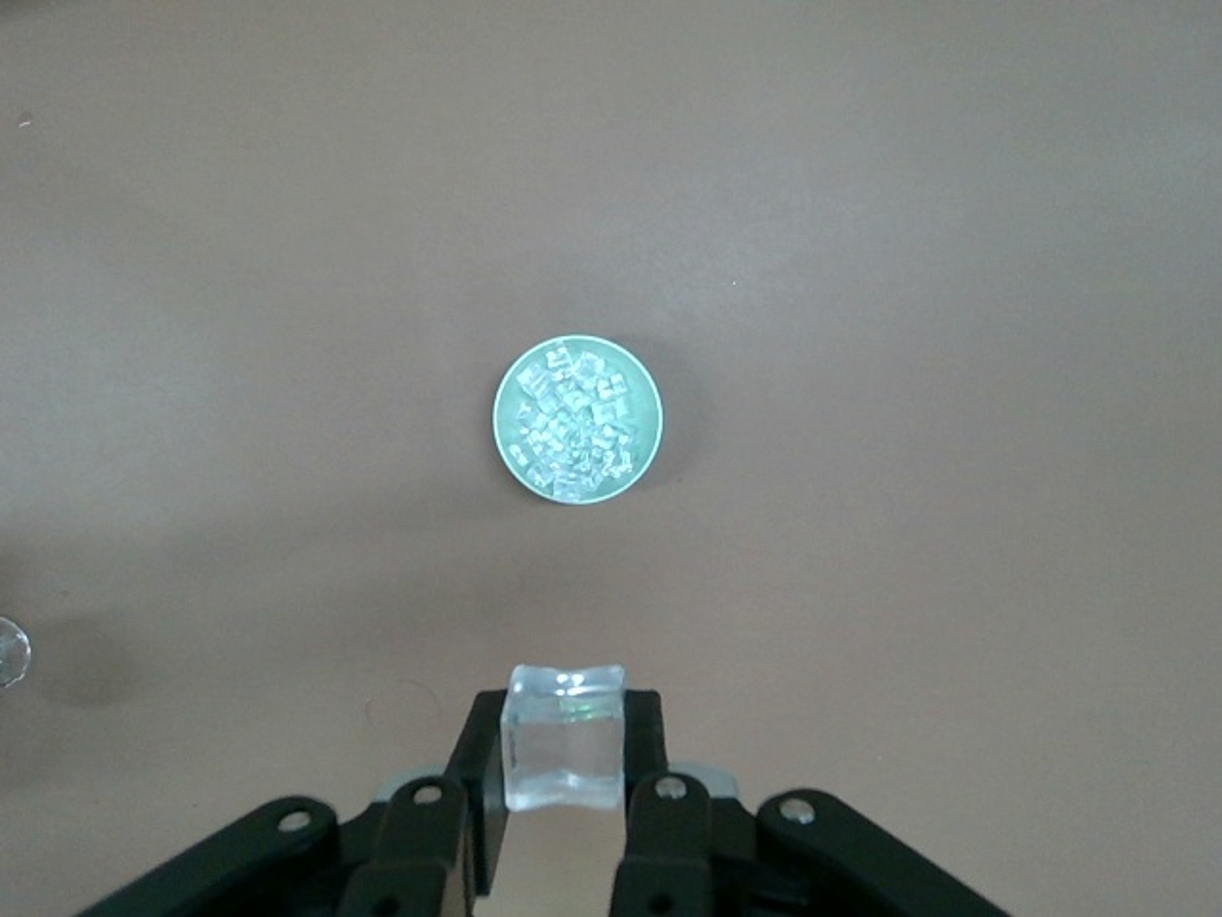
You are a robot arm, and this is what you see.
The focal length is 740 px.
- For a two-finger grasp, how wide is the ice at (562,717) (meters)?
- The ice at (562,717) measures 0.02 m across.
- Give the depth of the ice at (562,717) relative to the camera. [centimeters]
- The camera sees the ice at (562,717) at a depth of 14 cm.
